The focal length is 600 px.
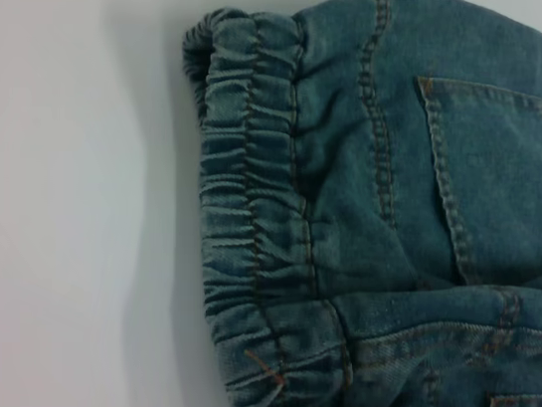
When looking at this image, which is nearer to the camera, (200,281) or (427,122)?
(200,281)

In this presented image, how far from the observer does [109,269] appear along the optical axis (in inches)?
8.09

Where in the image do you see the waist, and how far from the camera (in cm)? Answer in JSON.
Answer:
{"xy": [256, 250], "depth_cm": 23.0}

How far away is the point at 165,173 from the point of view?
22.7cm

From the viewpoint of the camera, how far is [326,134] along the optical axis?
0.256 m

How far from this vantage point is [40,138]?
0.206 metres

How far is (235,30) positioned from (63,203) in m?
0.093

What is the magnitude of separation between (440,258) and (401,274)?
0.105ft

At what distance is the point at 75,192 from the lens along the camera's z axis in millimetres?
207

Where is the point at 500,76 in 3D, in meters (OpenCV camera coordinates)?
(0.130, -0.072, 0.346)

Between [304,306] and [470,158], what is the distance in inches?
5.39

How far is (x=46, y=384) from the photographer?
18.5 cm

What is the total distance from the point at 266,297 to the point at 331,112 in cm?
8.7

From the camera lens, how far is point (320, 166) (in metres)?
0.249

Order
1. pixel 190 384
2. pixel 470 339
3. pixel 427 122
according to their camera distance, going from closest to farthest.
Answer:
pixel 190 384, pixel 470 339, pixel 427 122

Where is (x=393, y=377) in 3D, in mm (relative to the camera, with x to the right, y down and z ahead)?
(47, 66, 233)

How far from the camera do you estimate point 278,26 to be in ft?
0.813
